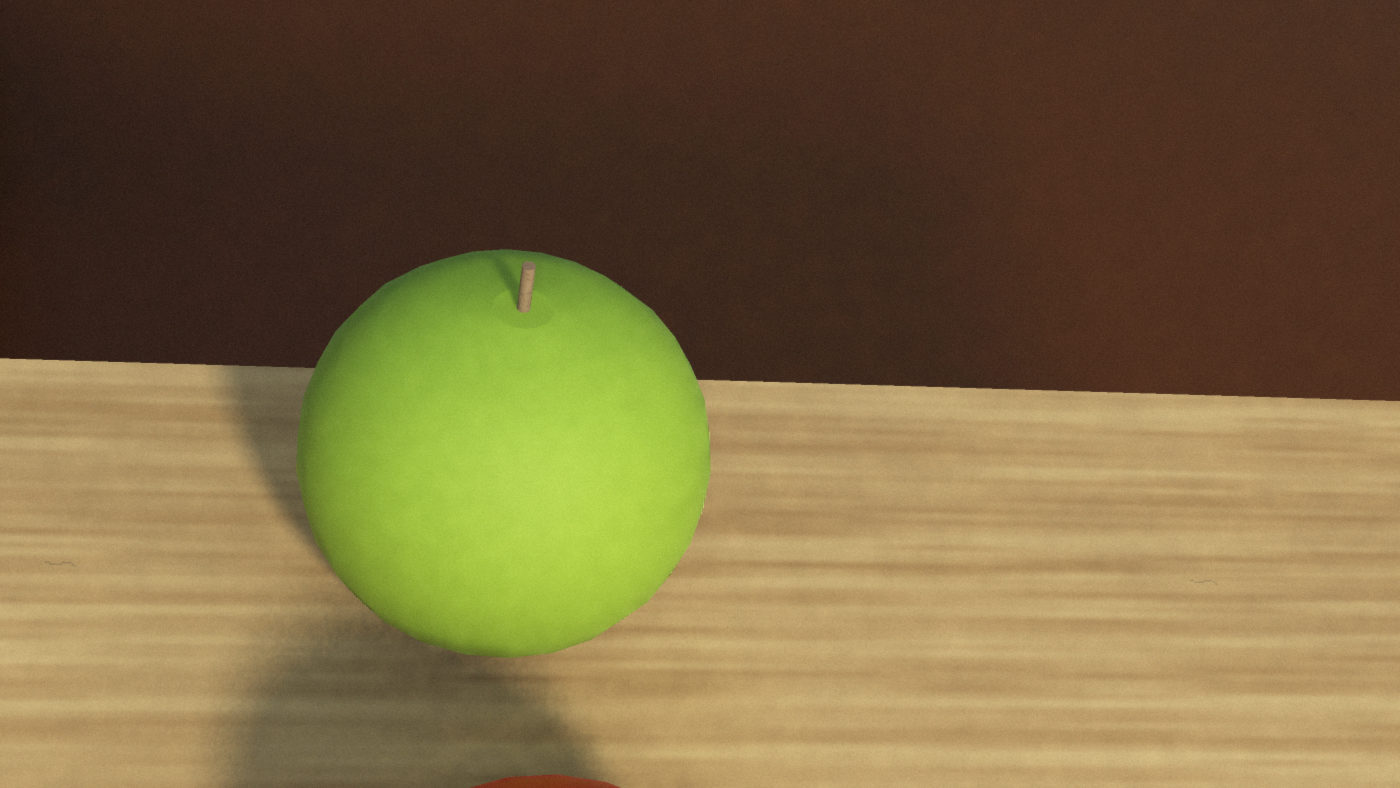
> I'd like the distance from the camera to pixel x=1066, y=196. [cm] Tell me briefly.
Pixel x=1066, y=196 lies at roughly 193.8 cm from the camera.
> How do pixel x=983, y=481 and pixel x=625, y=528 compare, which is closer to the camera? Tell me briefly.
The nearer to the camera, of pixel x=983, y=481 and pixel x=625, y=528, is pixel x=625, y=528.
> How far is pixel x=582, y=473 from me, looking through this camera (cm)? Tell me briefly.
The distance between the lens and pixel x=582, y=473 is 44.2 cm.
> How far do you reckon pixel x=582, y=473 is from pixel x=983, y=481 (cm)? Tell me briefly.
Straight-line distance, pixel x=582, y=473 to pixel x=983, y=481: 13.5 cm.
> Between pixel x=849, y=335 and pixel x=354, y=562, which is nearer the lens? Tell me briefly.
The nearer to the camera, of pixel x=354, y=562 and pixel x=849, y=335, is pixel x=354, y=562.
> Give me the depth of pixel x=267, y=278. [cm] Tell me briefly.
The z-distance from the camera to pixel x=267, y=278 is 172.4 cm.
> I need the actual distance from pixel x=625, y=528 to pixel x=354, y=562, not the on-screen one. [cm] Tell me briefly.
The distance of pixel x=625, y=528 from pixel x=354, y=562 is about 5.1 cm.
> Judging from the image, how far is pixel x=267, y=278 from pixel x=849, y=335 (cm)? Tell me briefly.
The real-world distance between pixel x=267, y=278 and pixel x=849, y=335 is approximately 41.5 cm.
